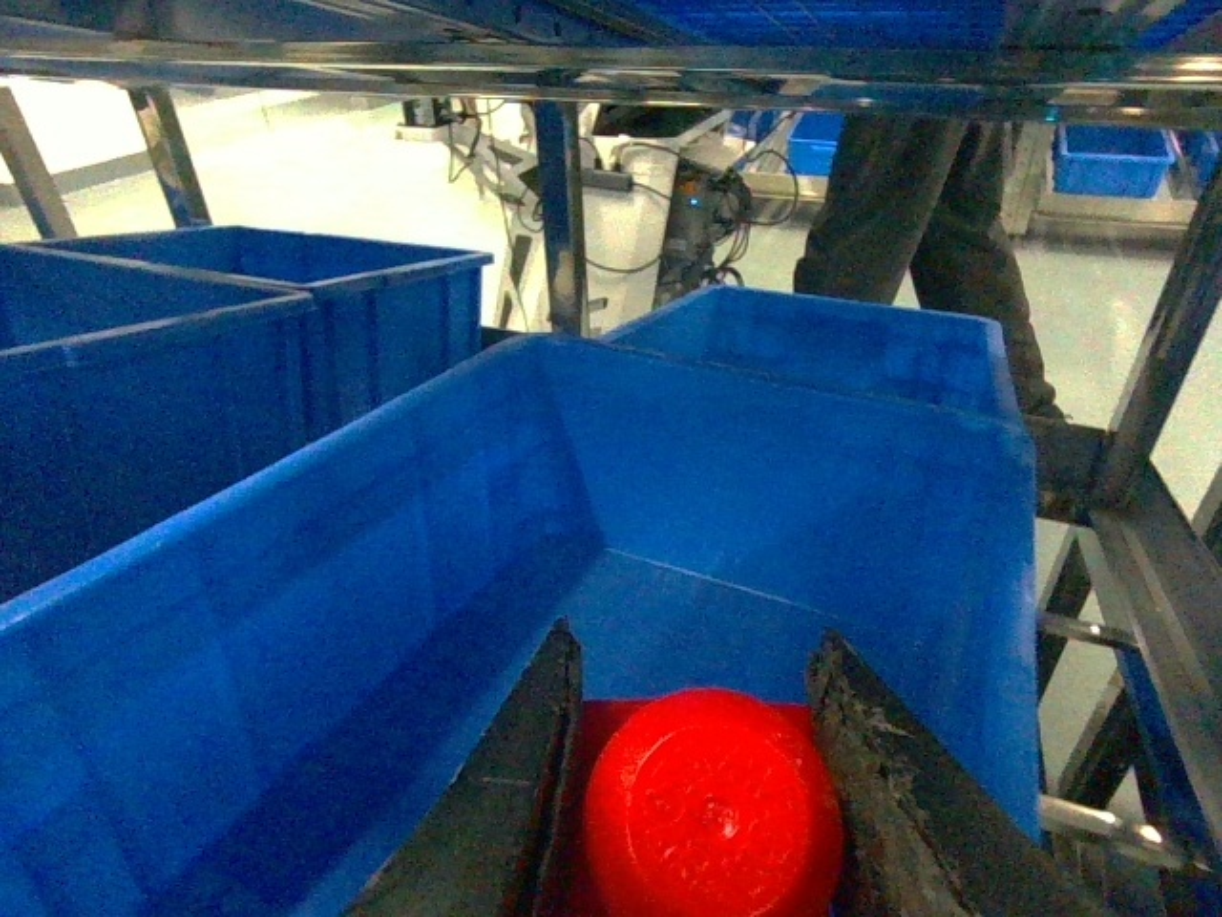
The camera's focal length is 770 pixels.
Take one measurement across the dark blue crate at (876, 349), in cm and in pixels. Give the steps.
True size ≈ 33.5 cm
Edge pixels: (653, 313), (1007, 371)
Apparent size = √((1007 - 653)² + (371 - 313)²) = 359 px
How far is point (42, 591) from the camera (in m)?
0.27
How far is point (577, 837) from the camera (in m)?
0.08
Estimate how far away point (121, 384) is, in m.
0.56
